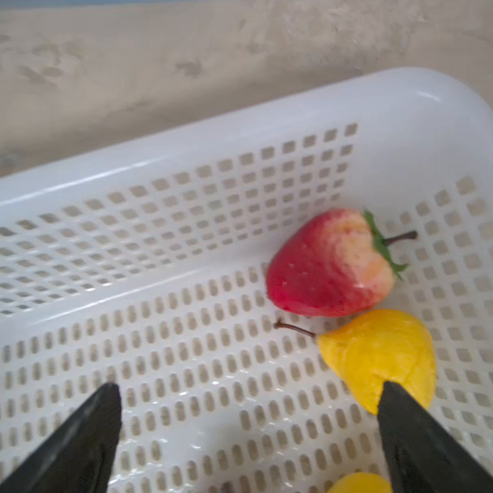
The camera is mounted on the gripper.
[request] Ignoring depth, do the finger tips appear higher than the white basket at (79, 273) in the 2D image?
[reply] no
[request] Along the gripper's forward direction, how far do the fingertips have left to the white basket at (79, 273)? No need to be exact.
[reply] 10 centimetres
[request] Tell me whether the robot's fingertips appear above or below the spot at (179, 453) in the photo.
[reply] above
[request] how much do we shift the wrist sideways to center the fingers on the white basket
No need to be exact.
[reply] left 10 centimetres
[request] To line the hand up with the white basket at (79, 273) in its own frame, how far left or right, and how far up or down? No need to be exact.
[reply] left 10 centimetres / down 2 centimetres
